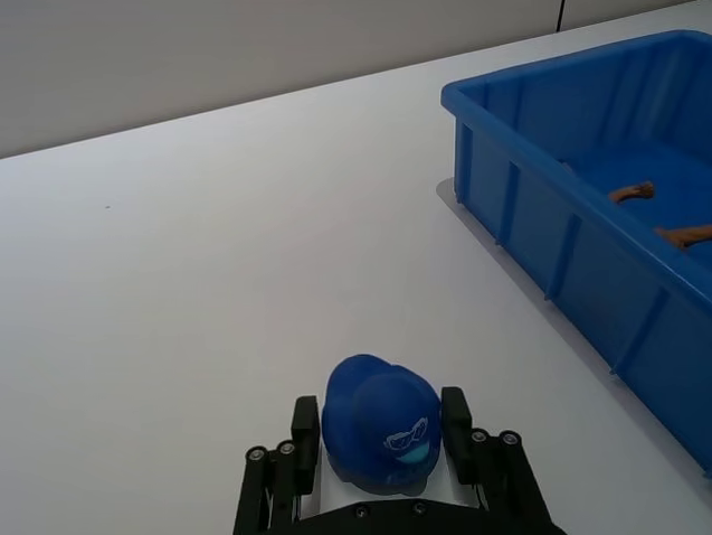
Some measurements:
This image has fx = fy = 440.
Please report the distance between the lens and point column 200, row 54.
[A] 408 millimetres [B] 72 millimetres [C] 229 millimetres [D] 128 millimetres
[A]
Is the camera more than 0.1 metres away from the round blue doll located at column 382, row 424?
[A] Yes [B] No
[A]
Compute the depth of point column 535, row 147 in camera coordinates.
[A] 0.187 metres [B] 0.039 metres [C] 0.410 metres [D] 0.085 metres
[A]
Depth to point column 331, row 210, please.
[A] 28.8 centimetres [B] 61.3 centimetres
[A]
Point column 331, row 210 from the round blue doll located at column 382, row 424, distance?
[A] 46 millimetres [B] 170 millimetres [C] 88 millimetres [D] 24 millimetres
[B]
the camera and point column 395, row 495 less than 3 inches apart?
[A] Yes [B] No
[B]
